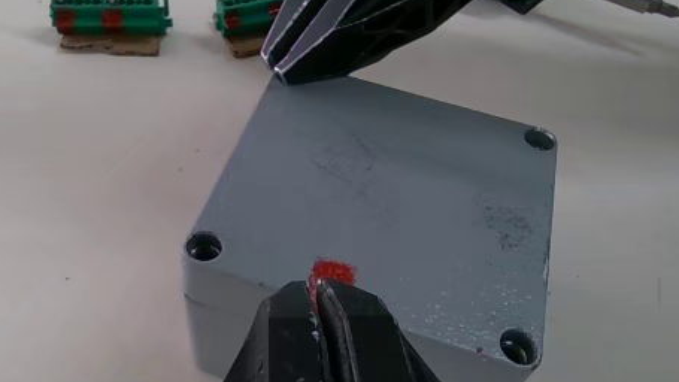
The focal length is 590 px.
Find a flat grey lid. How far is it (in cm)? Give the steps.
Pixel: (391, 194)
Edge pixels: (229, 163), (548, 251)
Apparent size = sqrt((548 - 229)**2 + (251 - 163)**2) = 331 px
Actual size ~ 7.5 cm
Depth = focal length * actual size / apparent size = 590 * 7.5 / 331 = 13.4 cm
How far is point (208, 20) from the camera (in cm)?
26.1
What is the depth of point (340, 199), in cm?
13.5
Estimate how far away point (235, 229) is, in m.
0.128
